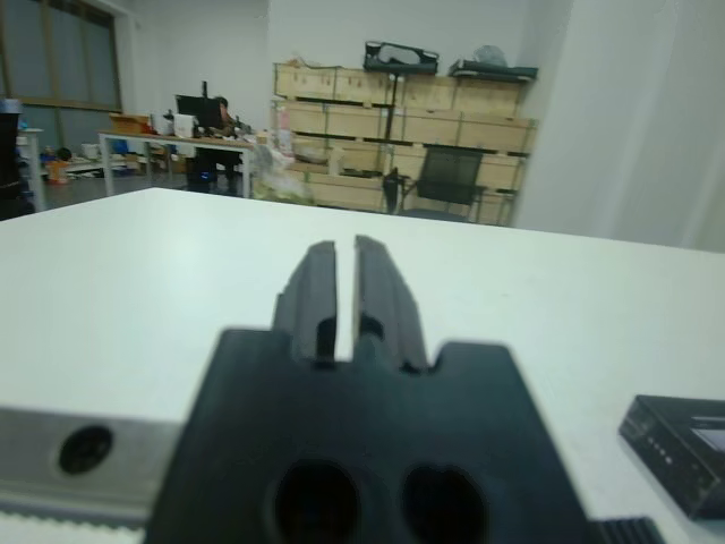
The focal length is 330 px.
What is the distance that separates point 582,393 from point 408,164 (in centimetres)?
306.0

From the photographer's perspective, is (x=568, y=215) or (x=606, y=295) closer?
(x=606, y=295)

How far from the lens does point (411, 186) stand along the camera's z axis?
298.7 cm

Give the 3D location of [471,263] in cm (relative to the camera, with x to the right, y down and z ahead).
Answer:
(16.8, -1.4, 44.4)

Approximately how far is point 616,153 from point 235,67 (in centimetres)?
374.0

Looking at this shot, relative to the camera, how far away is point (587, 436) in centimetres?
18.4

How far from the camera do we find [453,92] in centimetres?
293.3

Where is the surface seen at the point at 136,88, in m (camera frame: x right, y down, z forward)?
(-2.582, -2.292, 4.090)

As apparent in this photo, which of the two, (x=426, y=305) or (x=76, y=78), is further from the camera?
(x=76, y=78)

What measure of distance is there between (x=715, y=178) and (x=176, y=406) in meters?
3.48

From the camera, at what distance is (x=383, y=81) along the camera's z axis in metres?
2.92

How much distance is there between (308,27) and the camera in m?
3.09

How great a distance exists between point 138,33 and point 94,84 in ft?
3.13

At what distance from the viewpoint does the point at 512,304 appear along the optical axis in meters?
0.34

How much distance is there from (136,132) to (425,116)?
2.65 m

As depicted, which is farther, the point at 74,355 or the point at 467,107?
the point at 467,107

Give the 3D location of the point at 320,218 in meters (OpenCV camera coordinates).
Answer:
(-0.046, -0.102, 0.605)

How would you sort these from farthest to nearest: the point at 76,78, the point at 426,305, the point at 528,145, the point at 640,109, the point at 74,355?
the point at 76,78
the point at 528,145
the point at 640,109
the point at 426,305
the point at 74,355

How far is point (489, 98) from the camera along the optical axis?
2.92 m

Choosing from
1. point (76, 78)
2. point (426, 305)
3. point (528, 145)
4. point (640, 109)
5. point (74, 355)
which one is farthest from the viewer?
point (76, 78)

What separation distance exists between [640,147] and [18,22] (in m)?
5.83

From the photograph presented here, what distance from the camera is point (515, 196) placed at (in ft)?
9.73

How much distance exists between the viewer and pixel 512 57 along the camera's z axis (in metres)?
2.95
